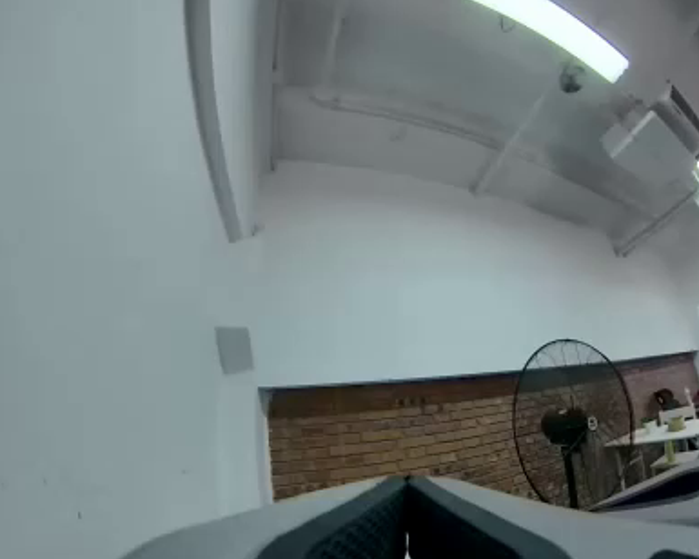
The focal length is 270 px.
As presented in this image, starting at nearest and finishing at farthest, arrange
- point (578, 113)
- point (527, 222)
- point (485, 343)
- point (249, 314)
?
1. point (249, 314)
2. point (485, 343)
3. point (578, 113)
4. point (527, 222)

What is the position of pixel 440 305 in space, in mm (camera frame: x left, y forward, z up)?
(-565, 1650, -154)

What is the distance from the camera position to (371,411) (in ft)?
4.543

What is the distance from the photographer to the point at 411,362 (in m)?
1.417

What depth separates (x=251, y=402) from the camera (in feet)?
3.821

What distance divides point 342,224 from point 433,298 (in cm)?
78.3

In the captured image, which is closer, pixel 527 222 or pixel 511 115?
pixel 511 115

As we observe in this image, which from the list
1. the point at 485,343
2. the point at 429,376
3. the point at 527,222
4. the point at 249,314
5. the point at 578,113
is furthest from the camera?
the point at 527,222

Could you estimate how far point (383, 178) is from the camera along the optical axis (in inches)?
88.93

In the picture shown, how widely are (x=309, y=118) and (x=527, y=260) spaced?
2.044 metres

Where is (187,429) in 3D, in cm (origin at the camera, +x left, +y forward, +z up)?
(55.2, 77.3, -45.4)

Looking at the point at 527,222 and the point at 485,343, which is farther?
the point at 527,222

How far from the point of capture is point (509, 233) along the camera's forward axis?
2216mm

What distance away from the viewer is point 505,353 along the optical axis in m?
1.532

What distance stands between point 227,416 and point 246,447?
161 mm

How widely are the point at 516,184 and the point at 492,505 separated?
2.966 metres

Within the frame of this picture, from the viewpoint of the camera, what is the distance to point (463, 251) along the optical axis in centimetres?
196.2

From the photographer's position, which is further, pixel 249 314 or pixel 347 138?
pixel 347 138

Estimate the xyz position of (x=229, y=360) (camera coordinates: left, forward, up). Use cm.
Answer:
(56.2, 121.1, -34.9)

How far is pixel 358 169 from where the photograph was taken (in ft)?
7.433

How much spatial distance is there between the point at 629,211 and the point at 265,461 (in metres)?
4.494

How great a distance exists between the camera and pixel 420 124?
1.960m

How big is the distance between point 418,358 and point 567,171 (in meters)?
2.479
